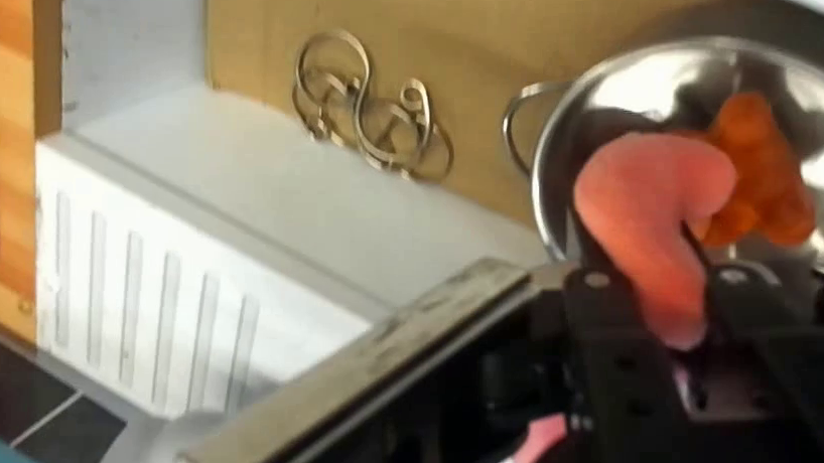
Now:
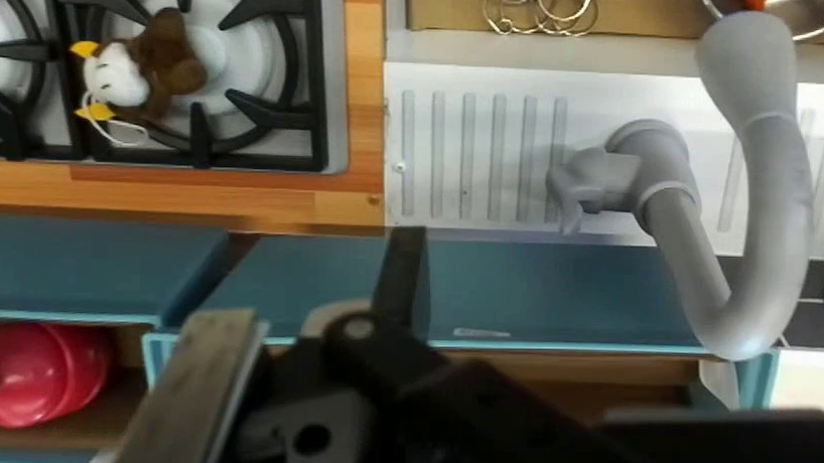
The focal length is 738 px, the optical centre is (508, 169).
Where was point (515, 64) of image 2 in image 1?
[208, 218]
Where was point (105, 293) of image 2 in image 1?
out of view
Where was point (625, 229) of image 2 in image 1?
out of view
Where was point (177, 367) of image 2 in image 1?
on the gripper
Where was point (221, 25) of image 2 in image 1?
out of view
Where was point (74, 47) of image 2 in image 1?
out of view
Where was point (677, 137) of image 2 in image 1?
hidden
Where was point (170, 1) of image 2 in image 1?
out of view
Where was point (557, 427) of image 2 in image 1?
on the gripper
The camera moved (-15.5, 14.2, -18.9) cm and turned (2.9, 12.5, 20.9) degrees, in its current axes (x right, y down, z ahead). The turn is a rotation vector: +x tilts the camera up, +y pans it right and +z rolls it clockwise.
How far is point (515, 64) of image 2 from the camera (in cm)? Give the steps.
In image 1: (208, 218)
Lens distortion: small
Corrected for the turn = (208, 218) rotated by (-2.9, -12.5, -20.9) degrees = (50, 412)
Shift in x = 50 - 515 = -465 px
Pixels from centre = 50 - 508 = -458 px
Depth = (focal length * move right - pixels from centre * move ahead) / shift = (738 * (-15.5) - (-458) * (-18.9)) / (-465) = (-11439 - 8656.2) / (-465) = -20095.2 / (-465) = 43.2 cm
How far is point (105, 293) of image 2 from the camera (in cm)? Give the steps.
In image 1: out of view, so can't triangulate
Depth ~ 33.6 cm
